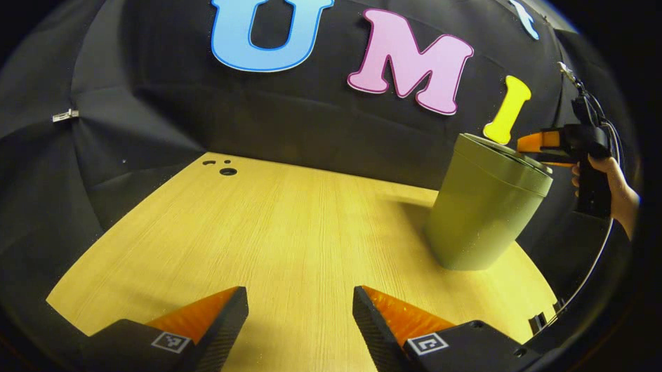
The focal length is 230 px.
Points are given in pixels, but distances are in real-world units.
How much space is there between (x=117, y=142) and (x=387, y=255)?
0.886 meters

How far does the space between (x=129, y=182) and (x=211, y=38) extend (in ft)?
2.018

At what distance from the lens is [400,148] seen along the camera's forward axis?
70.3 cm

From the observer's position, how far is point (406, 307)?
0.114m

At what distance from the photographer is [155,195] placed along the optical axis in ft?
1.429

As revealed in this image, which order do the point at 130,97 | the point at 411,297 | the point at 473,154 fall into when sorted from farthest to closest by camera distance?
the point at 130,97, the point at 473,154, the point at 411,297

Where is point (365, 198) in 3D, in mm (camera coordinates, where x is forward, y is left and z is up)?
(666, -104, -41)

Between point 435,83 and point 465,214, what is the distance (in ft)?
1.427

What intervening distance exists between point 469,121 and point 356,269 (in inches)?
24.25

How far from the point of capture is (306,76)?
54.5 centimetres

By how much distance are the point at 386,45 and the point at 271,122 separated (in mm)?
426

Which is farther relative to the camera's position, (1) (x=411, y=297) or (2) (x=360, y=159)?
(2) (x=360, y=159)

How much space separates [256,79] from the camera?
1.756 feet

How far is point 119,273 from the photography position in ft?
0.698

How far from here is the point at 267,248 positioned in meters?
0.388

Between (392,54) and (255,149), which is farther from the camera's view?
(255,149)

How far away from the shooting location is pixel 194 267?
0.966 ft

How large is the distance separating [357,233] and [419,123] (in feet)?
1.408

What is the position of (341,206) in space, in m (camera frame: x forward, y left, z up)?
(0.594, -0.029, -0.062)

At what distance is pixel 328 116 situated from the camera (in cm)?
62.6

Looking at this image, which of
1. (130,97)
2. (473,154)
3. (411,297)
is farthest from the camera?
(130,97)

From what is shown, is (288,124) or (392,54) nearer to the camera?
(392,54)

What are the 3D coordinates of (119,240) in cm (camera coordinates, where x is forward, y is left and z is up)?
(27.0, 39.1, -11.6)
